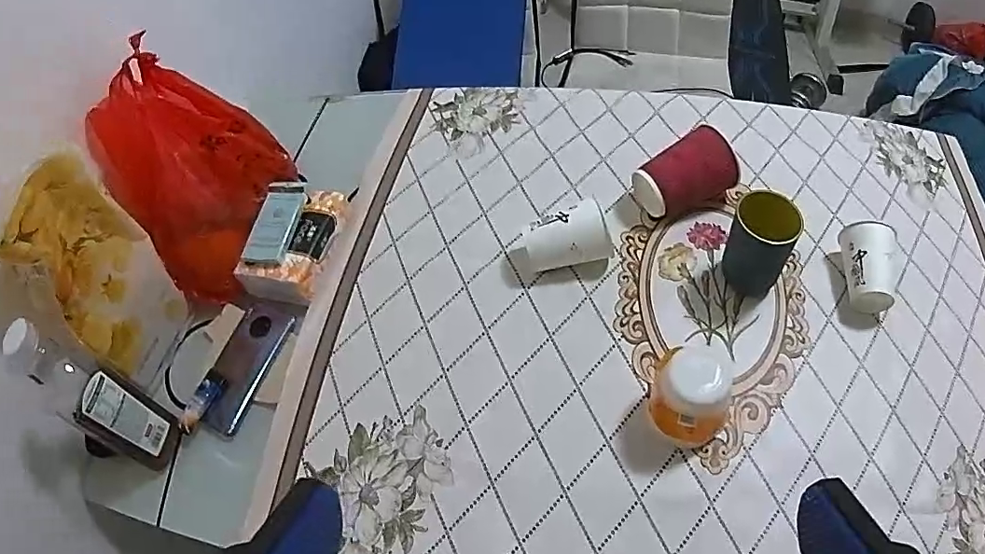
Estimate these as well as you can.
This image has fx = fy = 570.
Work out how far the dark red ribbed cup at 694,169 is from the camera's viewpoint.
64.2 centimeters

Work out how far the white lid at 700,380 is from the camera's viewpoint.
47.6 centimeters

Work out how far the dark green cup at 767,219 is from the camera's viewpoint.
57.8 centimeters

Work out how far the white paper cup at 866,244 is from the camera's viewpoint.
59.1 centimeters

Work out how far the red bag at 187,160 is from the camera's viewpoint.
55.3 centimeters

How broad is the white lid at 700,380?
5.9 centimeters

